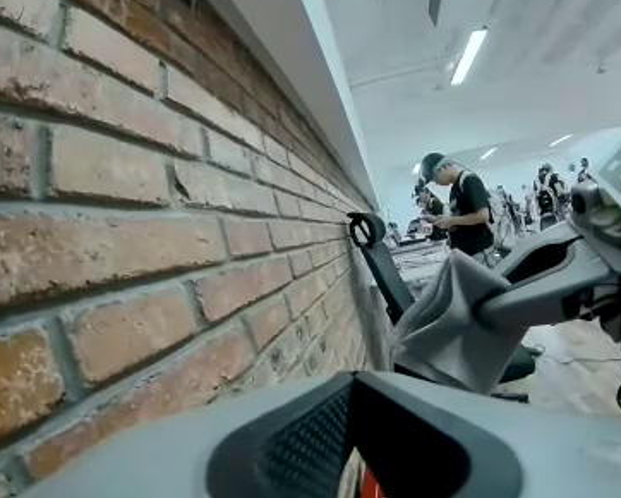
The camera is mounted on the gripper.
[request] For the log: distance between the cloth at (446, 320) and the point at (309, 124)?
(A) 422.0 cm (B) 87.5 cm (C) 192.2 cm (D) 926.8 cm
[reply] B
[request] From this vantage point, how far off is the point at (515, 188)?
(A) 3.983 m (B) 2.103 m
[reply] A
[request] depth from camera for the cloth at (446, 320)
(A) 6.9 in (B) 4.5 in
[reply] A
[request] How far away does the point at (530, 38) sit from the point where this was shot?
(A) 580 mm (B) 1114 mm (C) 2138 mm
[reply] C
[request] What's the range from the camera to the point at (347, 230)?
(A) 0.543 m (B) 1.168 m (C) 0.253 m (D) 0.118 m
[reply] B
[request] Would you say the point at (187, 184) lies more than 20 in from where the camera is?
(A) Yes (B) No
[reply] B
